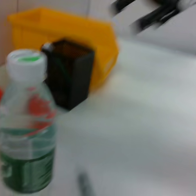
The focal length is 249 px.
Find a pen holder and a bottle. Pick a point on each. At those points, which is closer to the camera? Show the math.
Pen holder: pixel (70, 74), depth ≈ 41.7 cm
Bottle: pixel (27, 131), depth ≈ 22.3 cm
Compare the depths: 22.3 < 41.7
Closer to the camera: bottle
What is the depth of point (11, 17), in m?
0.51
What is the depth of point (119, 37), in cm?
93.8
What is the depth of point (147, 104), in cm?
52.9
